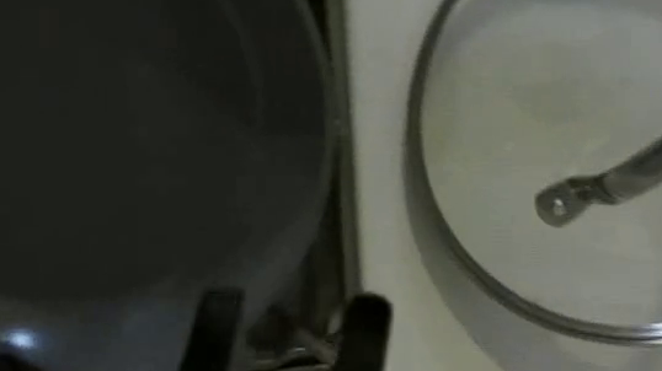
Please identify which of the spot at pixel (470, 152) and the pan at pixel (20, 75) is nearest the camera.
the pan at pixel (20, 75)
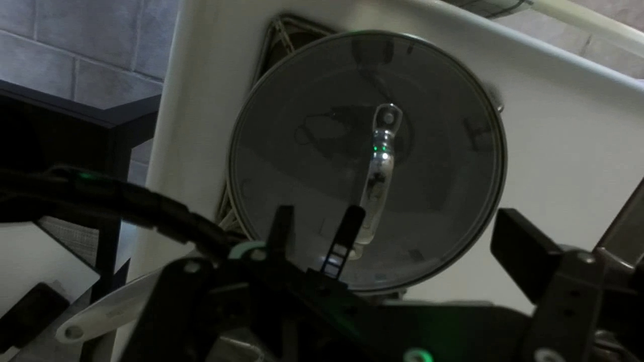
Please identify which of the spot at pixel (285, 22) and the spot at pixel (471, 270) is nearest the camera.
the spot at pixel (285, 22)
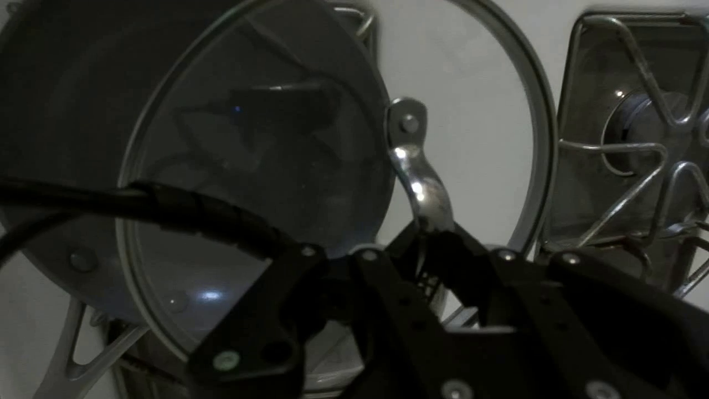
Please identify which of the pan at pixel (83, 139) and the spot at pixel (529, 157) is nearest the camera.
the pan at pixel (83, 139)
